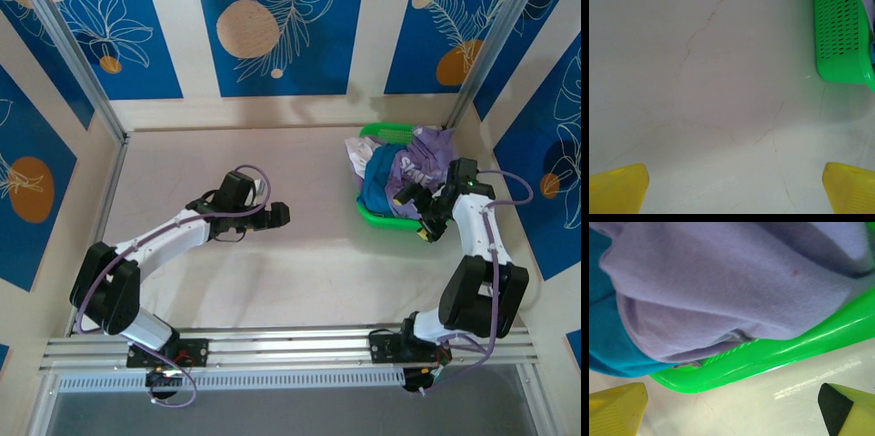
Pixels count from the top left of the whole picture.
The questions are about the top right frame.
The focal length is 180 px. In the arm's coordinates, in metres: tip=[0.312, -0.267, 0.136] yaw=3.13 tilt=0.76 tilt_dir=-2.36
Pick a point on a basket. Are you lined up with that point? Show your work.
Basket: pixel (838, 45)
Where the gripper would land if it went straight down: (676, 145)
Gap right in the picture ~ 0.243 m
Gap up in the picture ~ 0.145 m
Picture right, in the arm's axes = (cos(yaw), sin(yaw)) = (cos(3.13), sin(3.13)) = (-1.000, 0.012)
Picture up, in the arm's axes = (-sin(yaw), cos(yaw)) = (-0.012, -1.000)
Move = gap right * picture right + gap up * picture up = 0.243 * (-1.000, 0.012) + 0.145 * (-0.012, -1.000) = (-0.245, -0.142) m
Goal = tip + move = (0.312, -0.267) + (-0.245, -0.142) = (0.067, -0.409) m
Distance to move = sqrt((-0.245)**2 + (-0.142)**2) = 0.283 m
Lined up (within 0.02 m)? 0.283 >= 0.02, so no
